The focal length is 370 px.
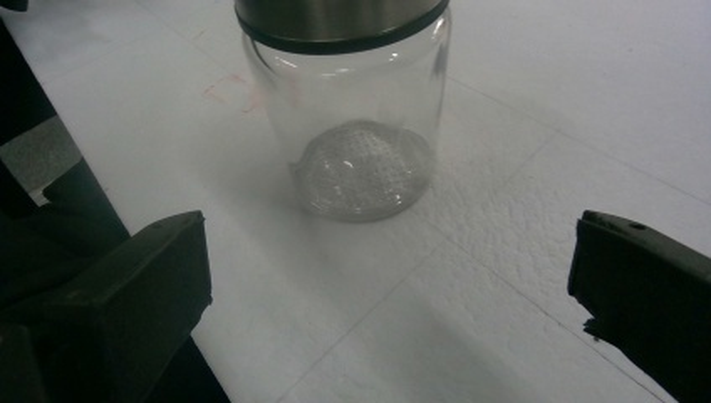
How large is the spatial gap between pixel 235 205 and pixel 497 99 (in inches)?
6.35

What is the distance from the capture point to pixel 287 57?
111 millimetres

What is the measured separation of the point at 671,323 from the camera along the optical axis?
0.215 ft

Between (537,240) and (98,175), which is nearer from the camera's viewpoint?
(537,240)

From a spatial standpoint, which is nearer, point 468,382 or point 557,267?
point 468,382

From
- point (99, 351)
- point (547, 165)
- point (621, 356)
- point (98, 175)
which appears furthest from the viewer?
point (98, 175)

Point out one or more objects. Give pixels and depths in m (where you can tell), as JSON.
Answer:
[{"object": "clear glass jar", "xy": [352, 126]}, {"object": "white tabletop", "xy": [535, 126], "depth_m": 0.200}]

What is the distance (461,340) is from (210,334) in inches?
4.02

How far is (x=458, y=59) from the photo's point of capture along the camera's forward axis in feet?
0.799

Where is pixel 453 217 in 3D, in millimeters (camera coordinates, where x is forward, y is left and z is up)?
(172, -46, -8)

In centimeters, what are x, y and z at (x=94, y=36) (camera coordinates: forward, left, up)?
(31.6, 22.7, 14.4)

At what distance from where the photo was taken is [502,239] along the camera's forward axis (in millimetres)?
162

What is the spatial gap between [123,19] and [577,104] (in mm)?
376

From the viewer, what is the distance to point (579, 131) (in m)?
0.194

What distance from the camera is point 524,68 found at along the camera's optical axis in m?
0.230

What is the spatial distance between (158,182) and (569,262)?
0.211 meters

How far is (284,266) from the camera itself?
6.58 inches

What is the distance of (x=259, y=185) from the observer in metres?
0.197
